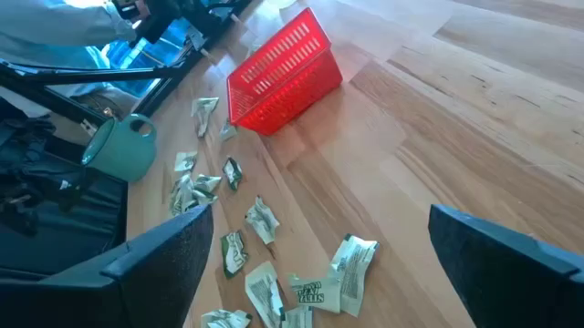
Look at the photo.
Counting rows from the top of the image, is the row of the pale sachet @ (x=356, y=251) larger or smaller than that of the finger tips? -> larger
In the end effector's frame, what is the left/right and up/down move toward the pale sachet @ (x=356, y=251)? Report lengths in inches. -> right 1.6, then down 3.9
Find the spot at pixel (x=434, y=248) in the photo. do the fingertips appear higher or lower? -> higher
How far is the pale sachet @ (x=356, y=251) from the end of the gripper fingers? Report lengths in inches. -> 6.1
